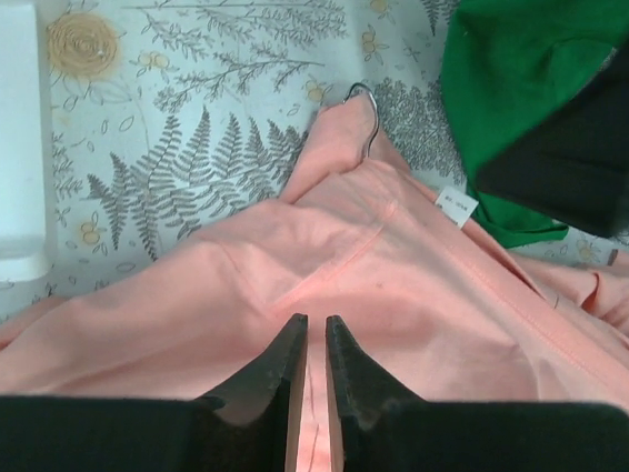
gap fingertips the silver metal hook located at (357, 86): 231 millimetres
